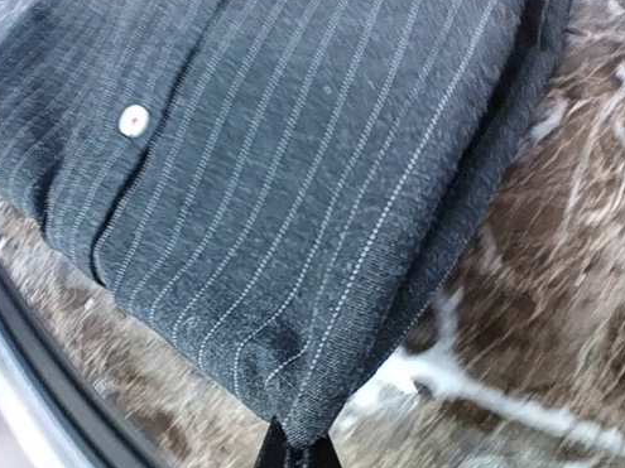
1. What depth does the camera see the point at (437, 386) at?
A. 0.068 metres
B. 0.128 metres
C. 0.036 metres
B.
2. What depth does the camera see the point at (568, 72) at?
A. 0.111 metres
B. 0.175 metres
A.
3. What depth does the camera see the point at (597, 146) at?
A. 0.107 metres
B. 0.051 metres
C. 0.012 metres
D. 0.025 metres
A.
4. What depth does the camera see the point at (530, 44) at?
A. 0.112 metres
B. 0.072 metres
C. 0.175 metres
A.
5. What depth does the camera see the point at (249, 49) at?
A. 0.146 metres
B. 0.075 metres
A.
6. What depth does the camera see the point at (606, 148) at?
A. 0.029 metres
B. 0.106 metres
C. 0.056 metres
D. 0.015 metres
B.
